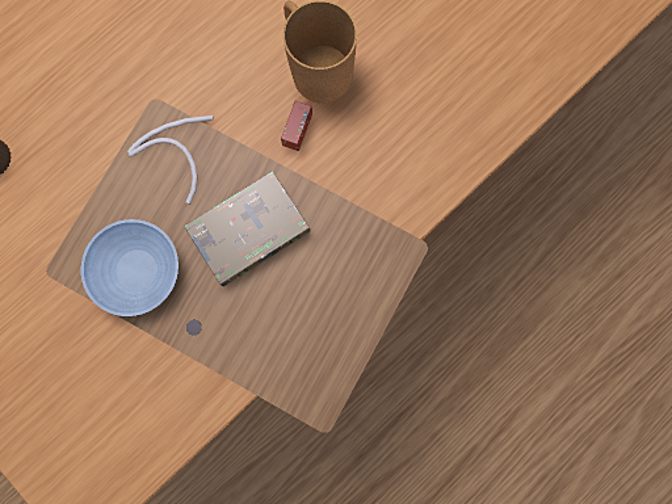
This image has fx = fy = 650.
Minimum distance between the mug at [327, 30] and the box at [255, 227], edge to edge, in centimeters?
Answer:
11.1 cm
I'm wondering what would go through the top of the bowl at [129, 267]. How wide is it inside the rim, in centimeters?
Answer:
11.3 cm
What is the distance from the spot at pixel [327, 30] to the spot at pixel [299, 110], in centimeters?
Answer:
10.7 cm
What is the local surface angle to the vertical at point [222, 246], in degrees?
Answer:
90 degrees
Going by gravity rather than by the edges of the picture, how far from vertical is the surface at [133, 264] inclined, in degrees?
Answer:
90 degrees
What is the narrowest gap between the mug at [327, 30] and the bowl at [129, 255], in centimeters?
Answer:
25.1 cm
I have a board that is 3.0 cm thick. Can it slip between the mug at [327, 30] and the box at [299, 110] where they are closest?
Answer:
no
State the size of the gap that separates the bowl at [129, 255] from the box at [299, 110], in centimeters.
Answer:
18.6 cm
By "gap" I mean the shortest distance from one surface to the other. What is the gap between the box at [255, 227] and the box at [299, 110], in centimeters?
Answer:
4.2 cm
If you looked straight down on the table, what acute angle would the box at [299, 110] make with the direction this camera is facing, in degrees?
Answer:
22 degrees
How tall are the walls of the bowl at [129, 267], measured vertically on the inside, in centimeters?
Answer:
2.8 cm
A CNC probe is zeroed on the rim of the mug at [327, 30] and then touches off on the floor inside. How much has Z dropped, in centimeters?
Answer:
10.4 cm
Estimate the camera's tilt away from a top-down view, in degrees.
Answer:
9 degrees
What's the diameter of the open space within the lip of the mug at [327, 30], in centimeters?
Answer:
8.2 cm
